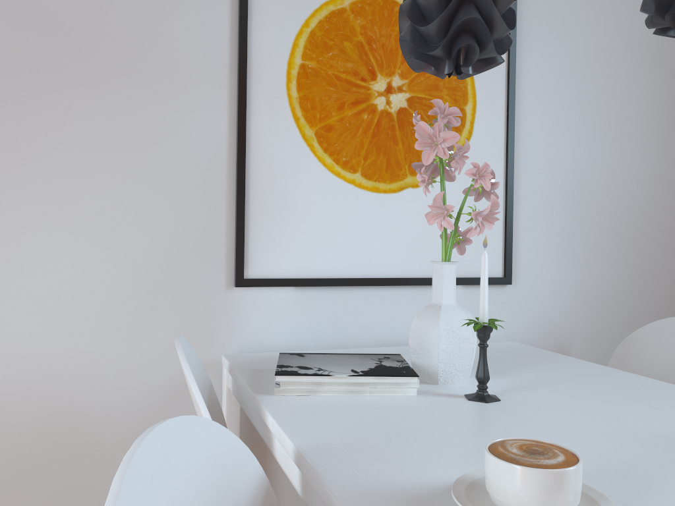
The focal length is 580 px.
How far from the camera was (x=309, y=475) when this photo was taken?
0.72m

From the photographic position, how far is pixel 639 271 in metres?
1.85

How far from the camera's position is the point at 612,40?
1.80m

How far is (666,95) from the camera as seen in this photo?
1873 mm

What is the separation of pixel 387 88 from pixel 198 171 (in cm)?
55

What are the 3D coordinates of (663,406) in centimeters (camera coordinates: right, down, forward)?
(60, 28, 101)

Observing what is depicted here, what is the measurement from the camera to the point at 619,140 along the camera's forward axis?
1817mm

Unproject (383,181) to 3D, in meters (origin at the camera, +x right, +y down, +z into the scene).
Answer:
(0.17, -0.17, 1.56)

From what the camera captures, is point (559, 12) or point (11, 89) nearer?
point (11, 89)

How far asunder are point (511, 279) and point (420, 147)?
67 cm

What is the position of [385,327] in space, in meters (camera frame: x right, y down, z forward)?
(0.18, 0.22, 1.58)

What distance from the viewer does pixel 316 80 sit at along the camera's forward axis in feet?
4.93

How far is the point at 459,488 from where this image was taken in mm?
621

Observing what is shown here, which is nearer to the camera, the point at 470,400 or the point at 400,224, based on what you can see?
the point at 470,400

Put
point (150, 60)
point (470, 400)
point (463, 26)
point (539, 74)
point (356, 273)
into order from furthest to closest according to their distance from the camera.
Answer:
point (539, 74) > point (356, 273) > point (150, 60) > point (470, 400) > point (463, 26)

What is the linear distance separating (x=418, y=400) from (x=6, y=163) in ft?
3.33

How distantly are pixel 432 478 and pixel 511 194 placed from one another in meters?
1.16

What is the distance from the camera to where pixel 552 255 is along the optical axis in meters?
1.75

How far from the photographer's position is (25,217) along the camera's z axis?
1307 mm

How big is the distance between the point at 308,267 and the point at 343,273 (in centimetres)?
10

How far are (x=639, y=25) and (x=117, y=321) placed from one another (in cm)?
178

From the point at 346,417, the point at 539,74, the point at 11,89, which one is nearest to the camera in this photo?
the point at 346,417
